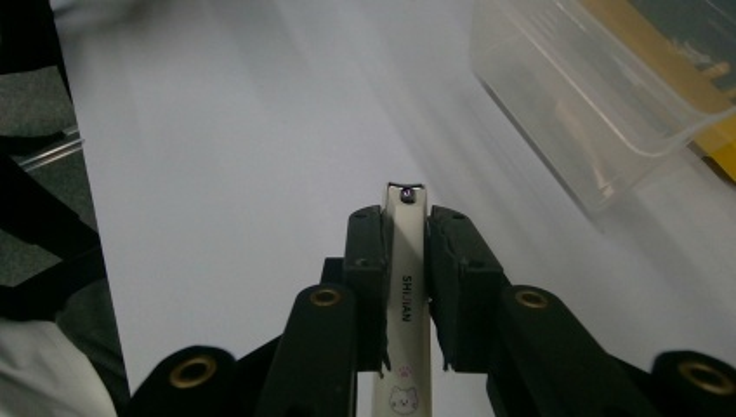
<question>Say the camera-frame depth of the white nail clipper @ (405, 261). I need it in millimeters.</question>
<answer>Around 90mm.</answer>
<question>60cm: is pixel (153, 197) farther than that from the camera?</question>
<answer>no</answer>
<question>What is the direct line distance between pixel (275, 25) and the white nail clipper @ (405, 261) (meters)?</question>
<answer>I'd say 0.251m.</answer>
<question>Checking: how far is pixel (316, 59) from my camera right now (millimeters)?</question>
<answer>261mm.</answer>
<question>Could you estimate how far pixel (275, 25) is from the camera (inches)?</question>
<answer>Pixel (275, 25) sits about 10.9in away.</answer>
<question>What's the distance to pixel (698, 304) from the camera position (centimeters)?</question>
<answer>Looks like 18.2cm.</answer>
